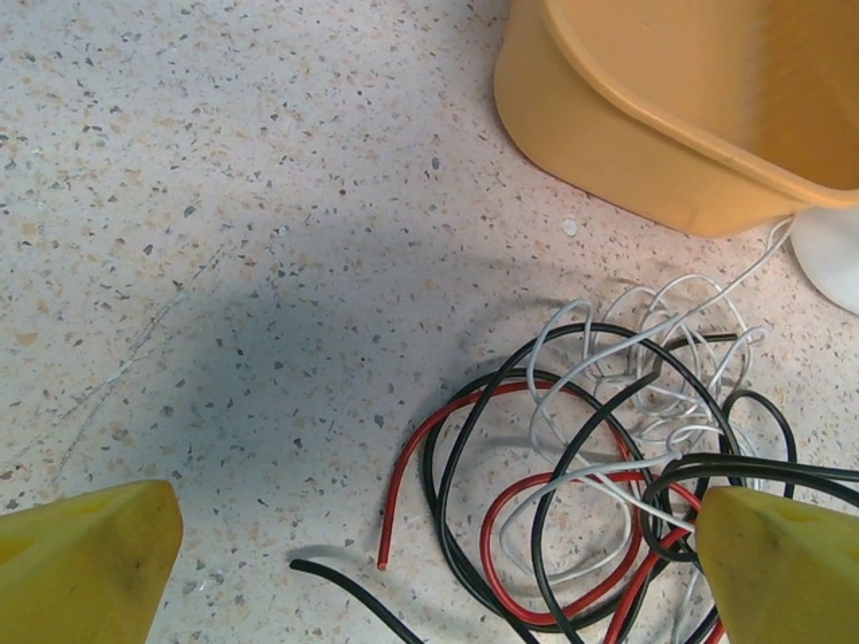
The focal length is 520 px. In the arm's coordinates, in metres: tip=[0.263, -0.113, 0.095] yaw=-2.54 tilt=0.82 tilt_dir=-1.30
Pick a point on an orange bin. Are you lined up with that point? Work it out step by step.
Orange bin: pixel (705, 114)
Spot straight below the gripper: (351, 495)
Offset right in the picture ≈ 0.169 m
Offset up in the picture ≈ 0.183 m
Picture right, in the arm's axes = (cos(yaw), sin(yaw)) = (cos(-2.54), sin(-2.54)) = (-0.824, -0.566)
Picture up, in the arm's axes = (-sin(yaw), cos(yaw)) = (0.566, -0.824)
Move = offset right * picture right + offset up * picture up = 0.169 * (-0.824, -0.566) + 0.183 * (0.566, -0.824) = (-0.036, -0.246) m
Goal = tip + move = (0.263, -0.113) + (-0.036, -0.246) = (0.227, -0.359) m
Distance to move = sqrt((-0.036)^2 + (-0.246)^2) = 0.249 m
Lined up (within 0.02 m)? 0.249 >= 0.02, so no
